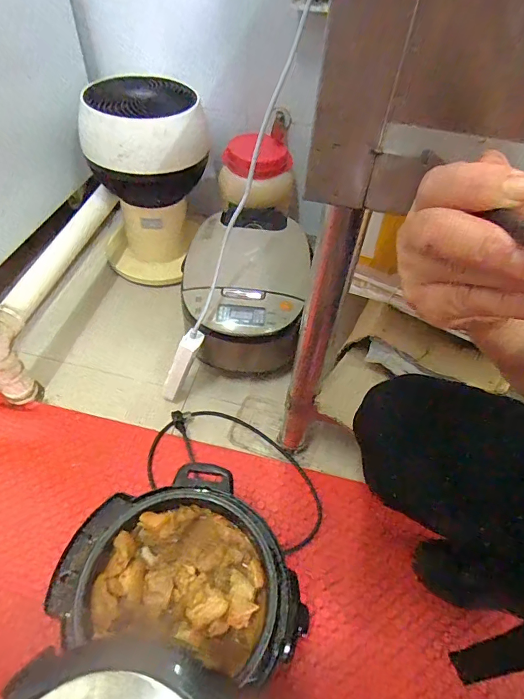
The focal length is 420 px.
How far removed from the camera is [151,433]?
2.711 ft

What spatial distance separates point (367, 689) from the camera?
1.979 ft

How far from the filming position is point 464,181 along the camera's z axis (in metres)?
0.179

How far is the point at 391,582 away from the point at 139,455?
49.0 centimetres

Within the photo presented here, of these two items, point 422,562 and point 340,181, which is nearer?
point 340,181

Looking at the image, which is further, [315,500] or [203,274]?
[203,274]

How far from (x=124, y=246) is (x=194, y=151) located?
0.988 ft

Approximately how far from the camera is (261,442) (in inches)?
32.38

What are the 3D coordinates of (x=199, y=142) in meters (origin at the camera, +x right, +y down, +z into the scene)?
(-0.127, -0.422, 0.867)

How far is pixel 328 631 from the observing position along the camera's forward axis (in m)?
0.646

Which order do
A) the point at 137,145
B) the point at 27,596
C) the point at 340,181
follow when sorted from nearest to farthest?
the point at 340,181 → the point at 27,596 → the point at 137,145

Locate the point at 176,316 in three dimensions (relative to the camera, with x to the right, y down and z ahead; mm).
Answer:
(-205, -80, 1010)

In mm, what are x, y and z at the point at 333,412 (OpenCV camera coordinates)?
(113, 99, 671)

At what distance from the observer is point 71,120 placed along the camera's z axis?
99.9cm

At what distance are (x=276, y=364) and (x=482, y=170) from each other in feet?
2.350

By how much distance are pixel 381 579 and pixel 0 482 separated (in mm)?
676

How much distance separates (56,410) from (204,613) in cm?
53.9

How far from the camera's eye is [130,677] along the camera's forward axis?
32.4 centimetres

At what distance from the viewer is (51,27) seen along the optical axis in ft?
2.878

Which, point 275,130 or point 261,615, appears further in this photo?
point 275,130

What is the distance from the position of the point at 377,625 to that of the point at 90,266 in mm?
937

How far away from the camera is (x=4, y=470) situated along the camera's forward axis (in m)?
0.764

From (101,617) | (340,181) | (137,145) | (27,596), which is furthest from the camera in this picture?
(137,145)
